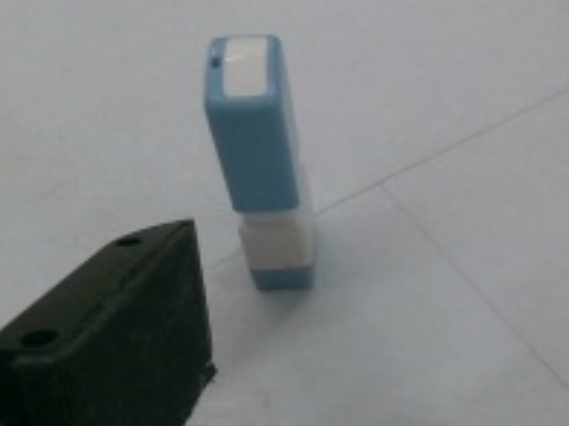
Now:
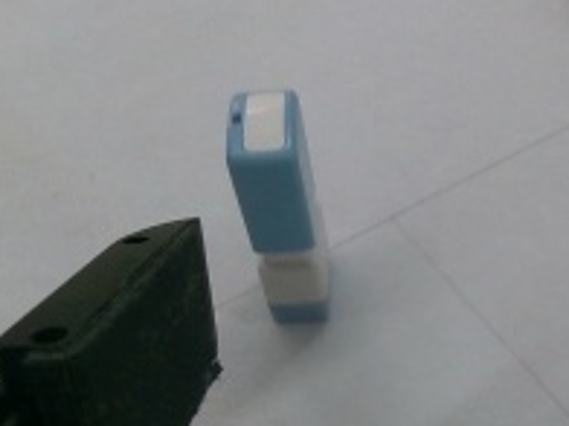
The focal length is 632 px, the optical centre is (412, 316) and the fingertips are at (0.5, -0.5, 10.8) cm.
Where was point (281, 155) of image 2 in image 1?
[263, 101]
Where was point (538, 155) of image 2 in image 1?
[530, 120]
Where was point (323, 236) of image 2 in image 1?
[308, 197]
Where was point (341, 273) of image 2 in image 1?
[326, 239]
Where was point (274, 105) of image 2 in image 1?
[256, 51]
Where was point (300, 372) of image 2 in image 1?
[284, 341]
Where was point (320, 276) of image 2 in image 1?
[305, 241]
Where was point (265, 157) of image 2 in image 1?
[247, 104]
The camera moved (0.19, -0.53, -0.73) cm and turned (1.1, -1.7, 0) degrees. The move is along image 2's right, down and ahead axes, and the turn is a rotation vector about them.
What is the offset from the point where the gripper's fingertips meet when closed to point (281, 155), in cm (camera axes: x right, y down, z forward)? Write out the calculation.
In image 1: (263, 101)
Lens distortion: small
Corrected for the turn = (263, 101) rotated by (-1.1, 1.7, 0) degrees = (284, 116)
Parallax in y = 116 - 155 = -39 px
Pixels from centre = 116 - 316 = -200 px
Depth = (focal length * move down - pixels from centre * move ahead) / parallax = (632 * (-0.53) - (-200) * (-0.73)) / (-39) = (-334.96 - 146) / (-39) = -480.96 / (-39) = 12.3 cm
Right of the camera = (x - centre x) * depth / focal length = (281 - 412) * 12.3 / 632 = -2.5 cm
Down from the camera = (y - centre y) * depth / focal length = (155 - 316) * 12.3 / 632 = -3.1 cm
From the fingertips = (right, down, depth) - fingertips = (-2.5, -3.1, 12.3) - (0.5, -0.5, 10.8) = (-3.0, -2.6, 1.5) cm
Between the fingers? no
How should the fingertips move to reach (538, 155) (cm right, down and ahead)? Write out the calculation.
In image 1: (530, 120)
Lens distortion: small
Corrected for the turn = (530, 120) rotated by (-1.1, 1.7, 0) degrees = (549, 132)
Parallax in y = 132 - 155 = -23 px
Pixels from centre = 132 - 316 = -184 px
Depth = (focal length * move down - pixels from centre * move ahead) / parallax = (632 * (-0.53) - (-184) * (-0.73)) / (-23) = (-334.96 - 134.32) / (-23) = -469.28 / (-23) = 20.4 cm
Right of the camera = (x - centre x) * depth / focal length = (538 - 412) * 20.4 / 632 = 4.1 cm
Down from the camera = (y - centre y) * depth / focal length = (155 - 316) * 20.4 / 632 = -5.2 cm
From the fingertips = (right, down, depth) - fingertips = (4.1, -5.2, 20.4) - (0.5, -0.5, 10.8) = (3.6, -4.7, 9.6) cm
Between the fingers? no
